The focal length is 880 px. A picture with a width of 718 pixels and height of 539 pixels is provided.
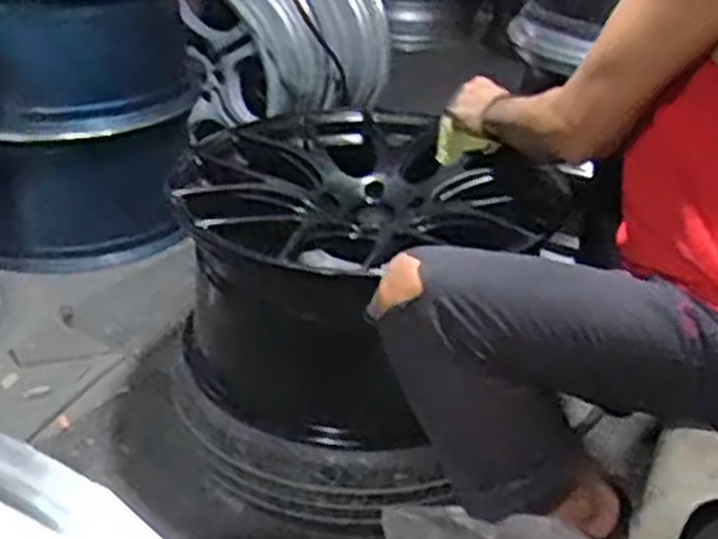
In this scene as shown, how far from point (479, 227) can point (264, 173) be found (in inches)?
12.21

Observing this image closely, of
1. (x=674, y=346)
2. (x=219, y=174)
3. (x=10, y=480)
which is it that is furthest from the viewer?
(x=219, y=174)

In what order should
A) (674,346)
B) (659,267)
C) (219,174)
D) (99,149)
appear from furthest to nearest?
(99,149), (219,174), (659,267), (674,346)

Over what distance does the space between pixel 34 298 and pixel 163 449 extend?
42.3 cm

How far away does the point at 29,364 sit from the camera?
1396 millimetres

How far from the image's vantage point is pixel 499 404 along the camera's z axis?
0.876 meters

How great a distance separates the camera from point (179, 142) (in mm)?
1605

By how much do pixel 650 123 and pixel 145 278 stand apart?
0.988 metres

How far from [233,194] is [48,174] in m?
0.614

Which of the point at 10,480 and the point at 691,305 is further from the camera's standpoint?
the point at 691,305

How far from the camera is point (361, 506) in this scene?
105.0 centimetres

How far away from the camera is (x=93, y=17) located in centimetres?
150.0

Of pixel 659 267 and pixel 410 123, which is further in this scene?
pixel 410 123

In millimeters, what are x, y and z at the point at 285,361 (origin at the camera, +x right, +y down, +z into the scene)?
(-89, 113, 1097)

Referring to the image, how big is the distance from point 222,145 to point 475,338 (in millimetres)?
544

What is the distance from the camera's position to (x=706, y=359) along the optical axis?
0.834 m

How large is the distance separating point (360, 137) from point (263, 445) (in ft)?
1.494

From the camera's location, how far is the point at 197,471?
1197 millimetres

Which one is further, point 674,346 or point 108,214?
point 108,214

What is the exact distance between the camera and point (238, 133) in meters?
1.250

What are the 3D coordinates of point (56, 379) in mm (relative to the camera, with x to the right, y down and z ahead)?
(-444, 163, 1361)

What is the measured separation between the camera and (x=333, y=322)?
1050mm

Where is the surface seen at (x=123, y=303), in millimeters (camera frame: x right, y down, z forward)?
(-385, 55, 1502)
